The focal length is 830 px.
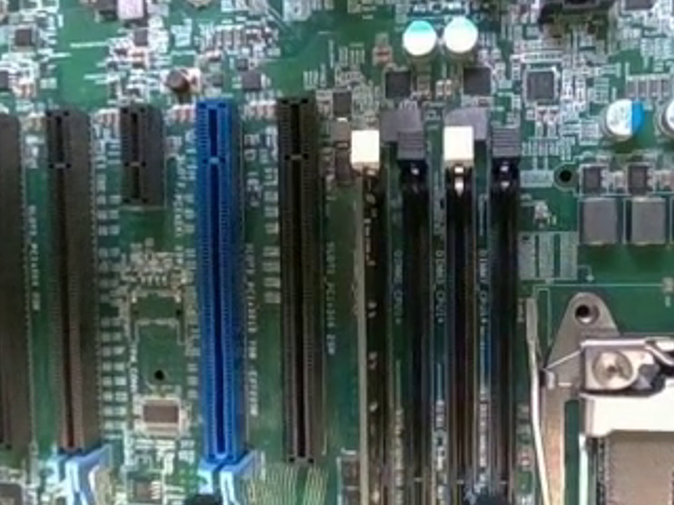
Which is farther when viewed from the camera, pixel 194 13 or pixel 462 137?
pixel 194 13

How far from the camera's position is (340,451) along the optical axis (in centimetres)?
20.9

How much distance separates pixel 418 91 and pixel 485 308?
5.5 cm

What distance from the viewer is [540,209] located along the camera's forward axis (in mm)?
201

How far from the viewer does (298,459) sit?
0.204 meters

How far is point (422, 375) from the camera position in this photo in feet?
0.666

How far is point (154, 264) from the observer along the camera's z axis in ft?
0.705

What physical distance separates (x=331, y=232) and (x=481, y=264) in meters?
0.037

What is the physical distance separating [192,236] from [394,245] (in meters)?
0.052

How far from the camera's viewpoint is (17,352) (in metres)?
0.217

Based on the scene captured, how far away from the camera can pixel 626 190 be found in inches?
7.75

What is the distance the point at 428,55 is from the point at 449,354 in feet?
0.234

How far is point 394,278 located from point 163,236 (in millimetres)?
61

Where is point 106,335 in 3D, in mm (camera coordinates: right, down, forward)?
(-62, 22, 218)

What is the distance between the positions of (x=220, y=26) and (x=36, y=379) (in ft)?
0.347

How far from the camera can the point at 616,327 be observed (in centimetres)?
19.8

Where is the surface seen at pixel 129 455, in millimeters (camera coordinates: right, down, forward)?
(-56, 55, 218)

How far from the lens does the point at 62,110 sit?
0.209 m

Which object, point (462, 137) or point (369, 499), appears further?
point (369, 499)

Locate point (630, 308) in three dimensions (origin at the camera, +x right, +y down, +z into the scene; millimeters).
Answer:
(68, 13, 198)
